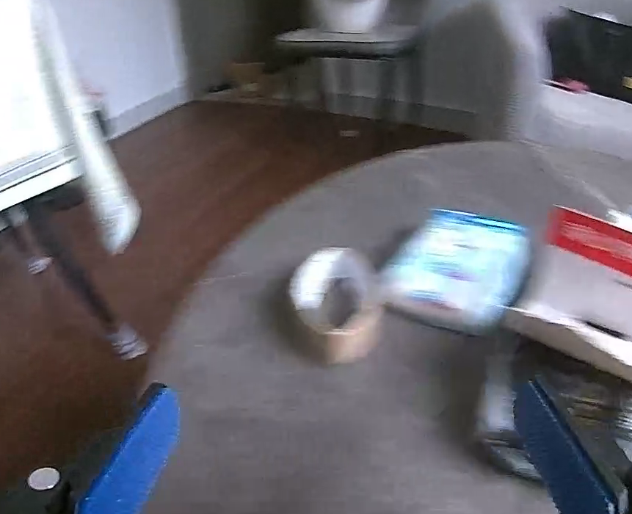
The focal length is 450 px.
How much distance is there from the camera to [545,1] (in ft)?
3.409

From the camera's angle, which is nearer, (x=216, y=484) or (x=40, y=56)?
(x=216, y=484)

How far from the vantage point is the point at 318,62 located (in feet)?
5.952

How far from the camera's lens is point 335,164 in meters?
1.503

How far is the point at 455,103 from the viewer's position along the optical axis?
1.590m

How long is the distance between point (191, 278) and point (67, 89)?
61.2 cm

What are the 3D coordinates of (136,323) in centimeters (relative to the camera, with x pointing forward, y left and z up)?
(95.5, 40.5, -14.9)

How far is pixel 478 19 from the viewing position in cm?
135.8

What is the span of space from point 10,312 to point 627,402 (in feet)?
4.213

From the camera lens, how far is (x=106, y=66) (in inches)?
70.79

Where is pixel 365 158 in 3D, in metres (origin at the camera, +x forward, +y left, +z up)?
(1.507, -0.168, 0.334)

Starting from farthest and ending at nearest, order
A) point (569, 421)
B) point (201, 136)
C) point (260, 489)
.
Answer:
point (201, 136)
point (260, 489)
point (569, 421)

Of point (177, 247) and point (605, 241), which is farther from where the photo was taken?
point (177, 247)

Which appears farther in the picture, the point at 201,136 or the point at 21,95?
the point at 201,136

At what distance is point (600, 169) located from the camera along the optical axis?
0.319m

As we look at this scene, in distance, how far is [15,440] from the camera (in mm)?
696

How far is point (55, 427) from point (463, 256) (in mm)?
850

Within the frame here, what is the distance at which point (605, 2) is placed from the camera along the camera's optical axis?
0.984 meters

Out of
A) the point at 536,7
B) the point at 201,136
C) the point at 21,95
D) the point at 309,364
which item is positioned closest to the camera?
the point at 309,364

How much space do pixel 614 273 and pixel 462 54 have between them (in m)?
1.553

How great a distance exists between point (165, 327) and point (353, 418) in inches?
33.46

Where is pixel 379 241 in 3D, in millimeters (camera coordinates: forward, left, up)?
(257, -37, 9)

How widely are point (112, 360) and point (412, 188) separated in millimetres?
798
